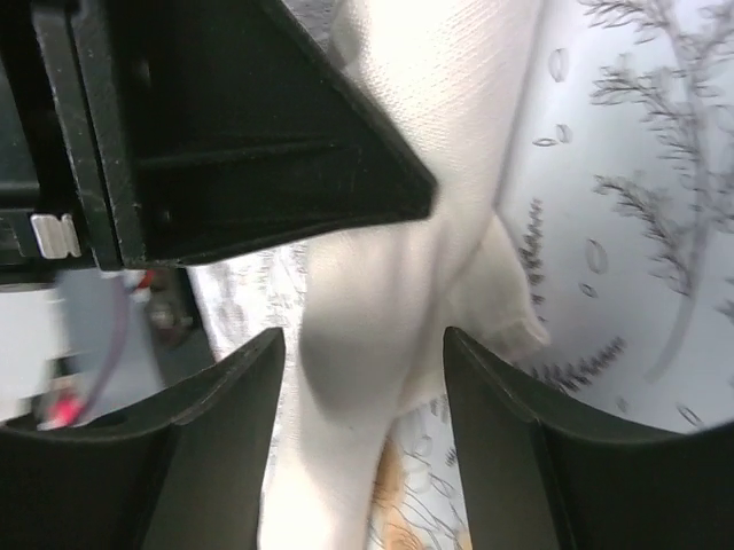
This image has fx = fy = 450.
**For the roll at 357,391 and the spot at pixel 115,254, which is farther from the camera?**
The roll at 357,391 is the farther one.

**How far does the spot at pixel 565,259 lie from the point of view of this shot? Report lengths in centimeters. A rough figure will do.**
Its depth is about 12 cm.

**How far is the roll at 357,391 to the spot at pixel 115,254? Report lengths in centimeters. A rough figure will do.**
About 9 cm apart.

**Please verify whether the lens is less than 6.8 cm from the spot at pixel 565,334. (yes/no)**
No

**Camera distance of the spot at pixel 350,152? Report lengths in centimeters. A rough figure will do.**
It's about 11 cm away.

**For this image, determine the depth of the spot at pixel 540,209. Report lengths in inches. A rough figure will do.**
It's about 5 in away.

